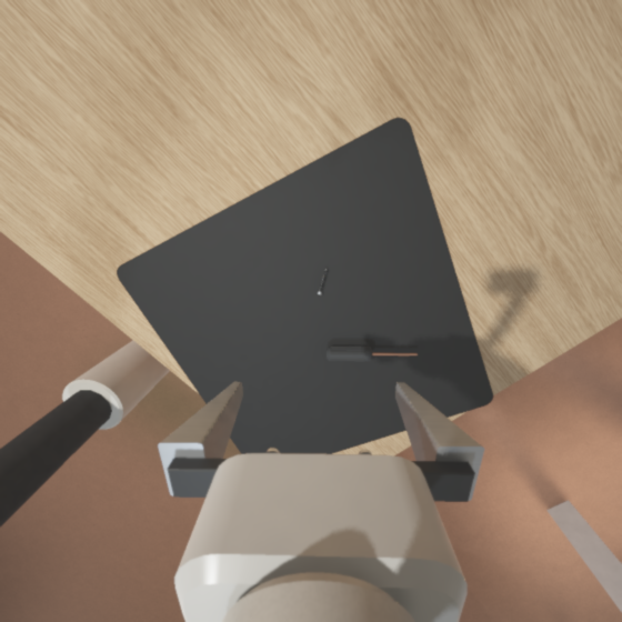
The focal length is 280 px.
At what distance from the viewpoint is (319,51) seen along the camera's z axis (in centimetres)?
27.3

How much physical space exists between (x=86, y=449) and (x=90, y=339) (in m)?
0.616

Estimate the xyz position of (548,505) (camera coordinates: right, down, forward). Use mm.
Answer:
(1115, 916, 1311)

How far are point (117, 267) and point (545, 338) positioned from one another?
0.563m

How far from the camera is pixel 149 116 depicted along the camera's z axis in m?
0.299

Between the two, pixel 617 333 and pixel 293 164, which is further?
pixel 617 333

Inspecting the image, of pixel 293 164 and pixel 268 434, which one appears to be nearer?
pixel 293 164

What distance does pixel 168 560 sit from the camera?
160.3 cm

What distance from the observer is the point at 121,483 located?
1404 millimetres

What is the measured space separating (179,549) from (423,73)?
2200mm

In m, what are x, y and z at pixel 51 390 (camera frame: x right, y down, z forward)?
(-1.138, 0.349, 1.224)

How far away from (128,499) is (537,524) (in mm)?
2047

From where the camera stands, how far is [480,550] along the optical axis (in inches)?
56.71

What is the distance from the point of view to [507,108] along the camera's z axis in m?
0.281

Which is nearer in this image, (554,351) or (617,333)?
(554,351)

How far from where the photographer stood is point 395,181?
0.307 metres

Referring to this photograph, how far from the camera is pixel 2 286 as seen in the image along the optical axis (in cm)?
106.4
